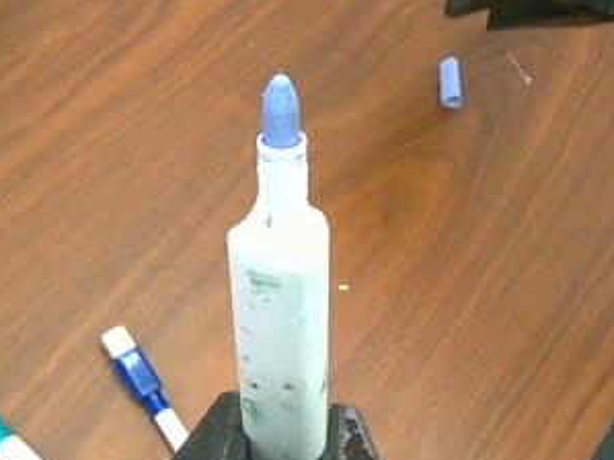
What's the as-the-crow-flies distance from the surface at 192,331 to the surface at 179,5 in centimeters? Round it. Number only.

20

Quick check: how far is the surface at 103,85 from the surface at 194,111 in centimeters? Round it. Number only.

5

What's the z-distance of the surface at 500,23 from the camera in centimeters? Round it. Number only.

46

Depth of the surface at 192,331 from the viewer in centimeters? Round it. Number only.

40

